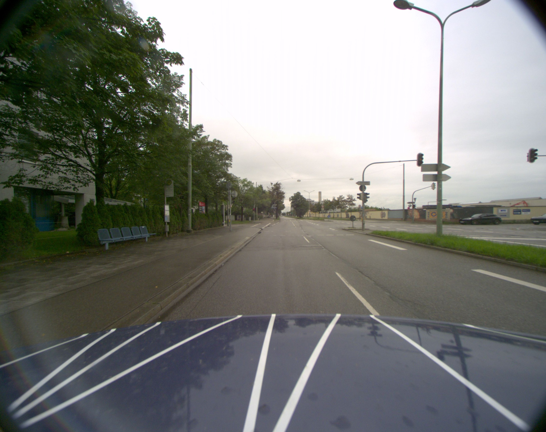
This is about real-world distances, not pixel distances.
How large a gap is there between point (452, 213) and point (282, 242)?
33862 millimetres

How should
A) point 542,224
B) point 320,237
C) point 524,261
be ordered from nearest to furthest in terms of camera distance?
point 524,261, point 320,237, point 542,224

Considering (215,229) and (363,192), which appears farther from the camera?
(215,229)

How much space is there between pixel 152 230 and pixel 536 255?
48.0 ft

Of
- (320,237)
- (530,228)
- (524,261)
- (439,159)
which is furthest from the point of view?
(530,228)

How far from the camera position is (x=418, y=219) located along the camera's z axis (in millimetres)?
34665

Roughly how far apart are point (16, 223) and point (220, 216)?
1777cm

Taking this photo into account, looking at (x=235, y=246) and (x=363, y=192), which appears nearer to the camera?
(x=235, y=246)

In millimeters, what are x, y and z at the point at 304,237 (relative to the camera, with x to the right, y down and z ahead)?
(2101, 1369, 13422)

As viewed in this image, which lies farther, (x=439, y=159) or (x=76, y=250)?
(x=439, y=159)

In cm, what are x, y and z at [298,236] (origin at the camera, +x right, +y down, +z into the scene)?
(184, 135, 1434)

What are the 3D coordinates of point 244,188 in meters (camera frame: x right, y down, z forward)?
(-6.59, -6.65, 43.18)

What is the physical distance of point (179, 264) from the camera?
631cm

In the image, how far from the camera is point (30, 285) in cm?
422

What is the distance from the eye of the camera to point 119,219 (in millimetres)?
8155

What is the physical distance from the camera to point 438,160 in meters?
8.45

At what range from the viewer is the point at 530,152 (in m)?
14.1

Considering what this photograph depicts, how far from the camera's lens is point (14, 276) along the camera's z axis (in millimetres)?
4627

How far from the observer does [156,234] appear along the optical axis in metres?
10.7

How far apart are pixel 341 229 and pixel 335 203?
43688 mm

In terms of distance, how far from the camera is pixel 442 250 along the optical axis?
719 cm

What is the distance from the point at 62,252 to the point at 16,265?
1356 millimetres

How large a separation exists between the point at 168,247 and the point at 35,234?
162 inches
